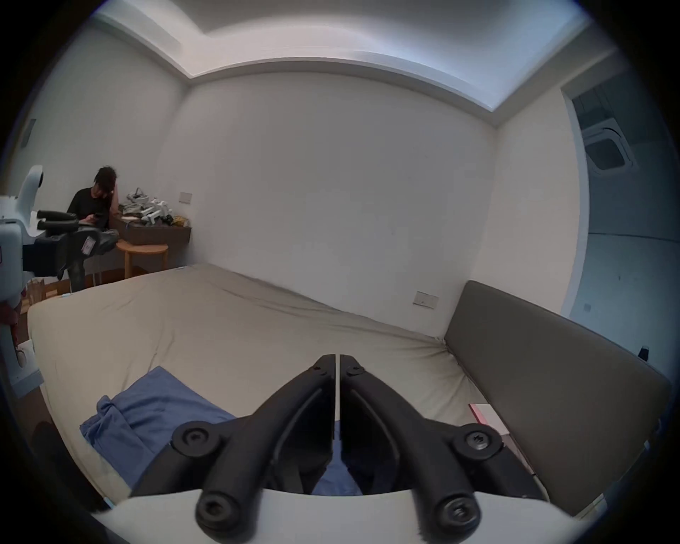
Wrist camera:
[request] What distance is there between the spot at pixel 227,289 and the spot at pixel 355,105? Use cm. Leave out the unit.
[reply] 161.2
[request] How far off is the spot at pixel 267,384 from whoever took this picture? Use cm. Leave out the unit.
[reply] 55.9
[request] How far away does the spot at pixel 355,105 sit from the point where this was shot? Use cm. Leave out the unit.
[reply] 119.1
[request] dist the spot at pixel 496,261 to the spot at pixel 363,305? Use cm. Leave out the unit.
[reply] 96.5
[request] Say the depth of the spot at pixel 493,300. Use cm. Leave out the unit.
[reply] 91.6
